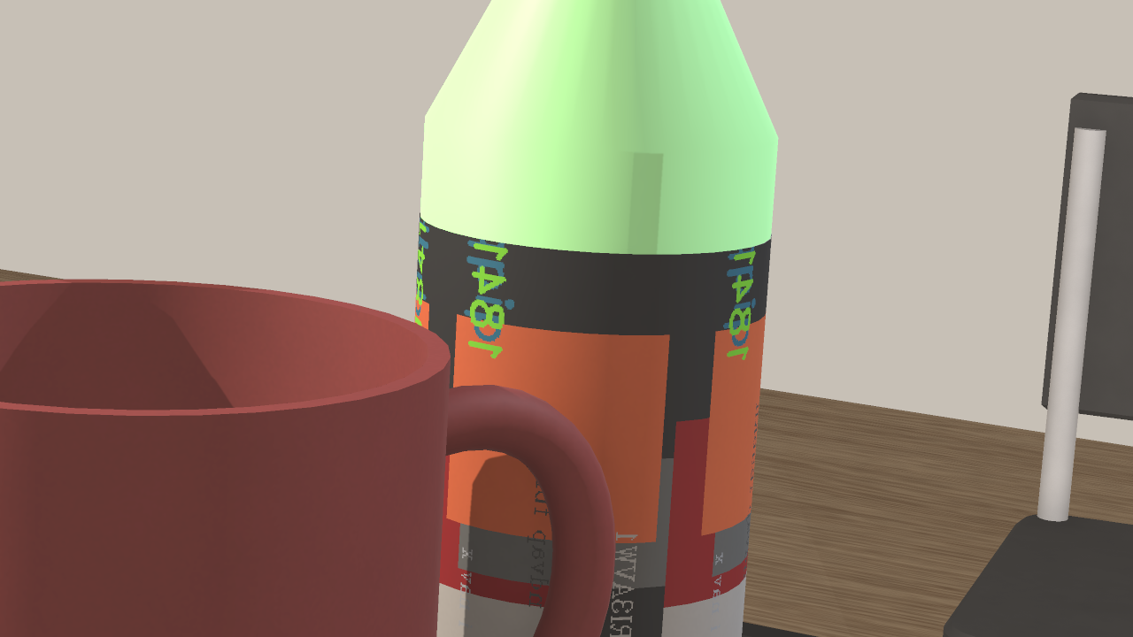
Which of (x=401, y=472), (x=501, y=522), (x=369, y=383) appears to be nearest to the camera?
(x=401, y=472)

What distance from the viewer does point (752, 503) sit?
407.2 cm

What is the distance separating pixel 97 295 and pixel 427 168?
5.8cm

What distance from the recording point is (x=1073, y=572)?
7.050 feet

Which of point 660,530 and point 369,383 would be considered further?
point 660,530

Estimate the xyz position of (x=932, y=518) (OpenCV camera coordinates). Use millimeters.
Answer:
(587, 320, 4050)

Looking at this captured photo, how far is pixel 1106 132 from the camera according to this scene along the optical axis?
224.9 centimetres

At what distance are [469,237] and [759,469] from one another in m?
3.917

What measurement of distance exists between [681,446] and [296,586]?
99 mm

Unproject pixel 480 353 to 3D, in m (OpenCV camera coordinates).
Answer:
(-0.014, 0.006, 0.403)

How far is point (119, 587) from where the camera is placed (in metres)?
0.312

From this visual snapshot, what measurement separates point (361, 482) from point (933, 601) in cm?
334.8

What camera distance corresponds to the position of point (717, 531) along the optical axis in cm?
41.3

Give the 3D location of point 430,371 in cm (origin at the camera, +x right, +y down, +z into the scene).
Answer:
(-1.8, 0.7, 34.3)

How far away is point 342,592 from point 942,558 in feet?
11.685

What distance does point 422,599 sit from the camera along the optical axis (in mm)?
346

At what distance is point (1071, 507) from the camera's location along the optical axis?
13.670 ft

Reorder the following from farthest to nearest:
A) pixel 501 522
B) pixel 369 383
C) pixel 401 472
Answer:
pixel 501 522 > pixel 369 383 > pixel 401 472

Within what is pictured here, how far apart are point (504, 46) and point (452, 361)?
0.051m

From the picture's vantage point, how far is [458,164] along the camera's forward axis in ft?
1.319

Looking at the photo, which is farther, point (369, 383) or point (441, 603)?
point (441, 603)

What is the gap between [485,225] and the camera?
1.310 ft
